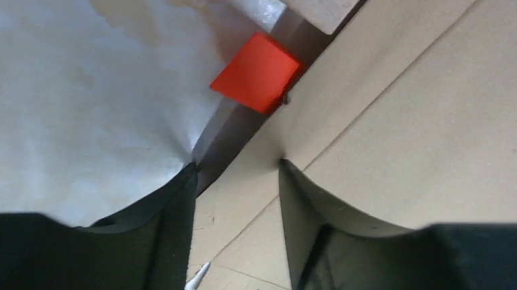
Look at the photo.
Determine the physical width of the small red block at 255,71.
about 2.8 centimeters

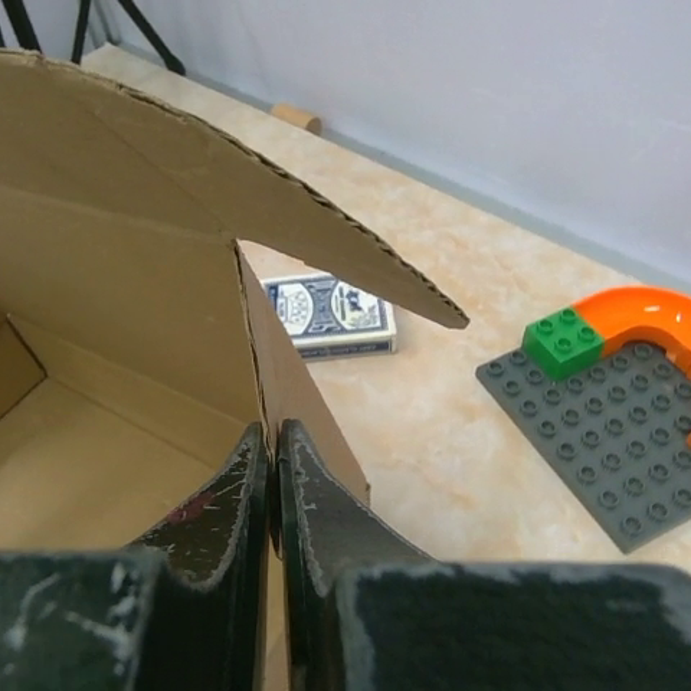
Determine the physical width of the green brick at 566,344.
about 3.8 centimeters

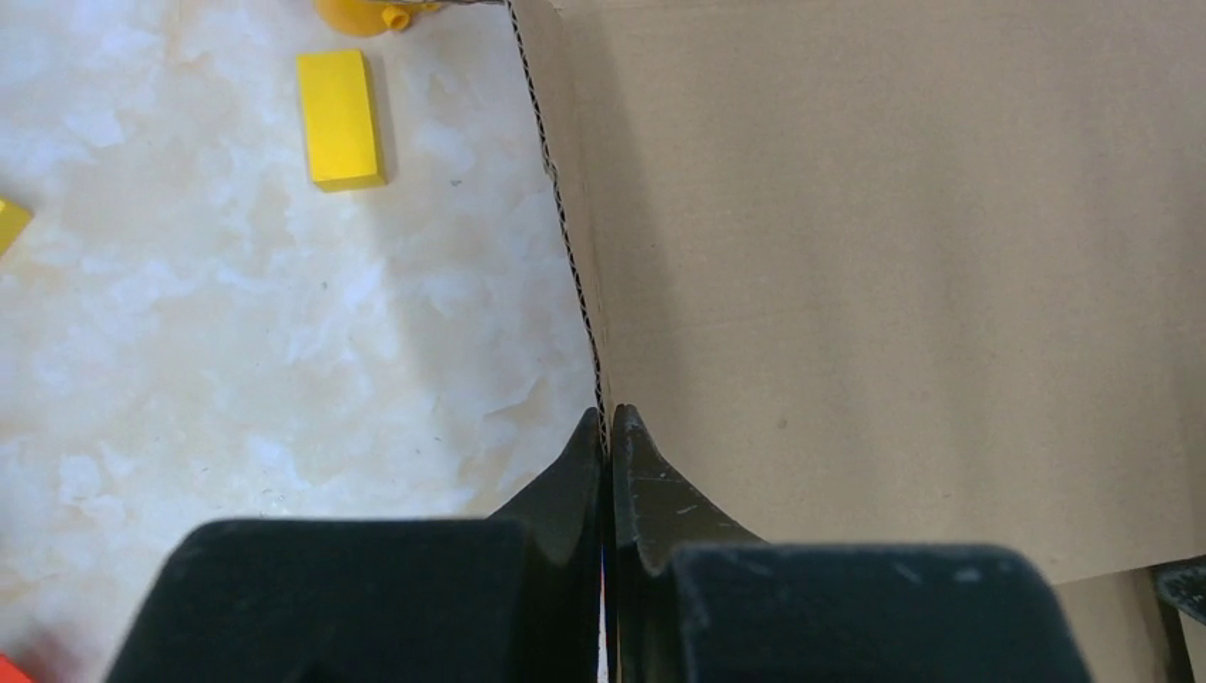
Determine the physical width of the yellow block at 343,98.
about 2.5 centimeters

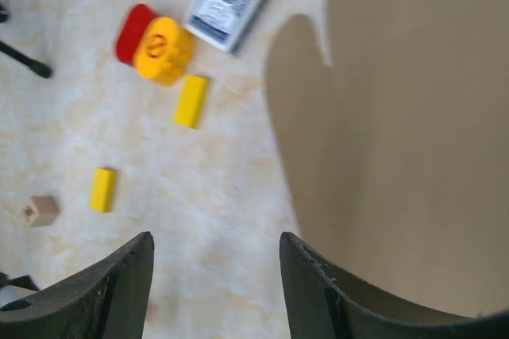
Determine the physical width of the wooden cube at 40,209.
about 4.3 centimeters

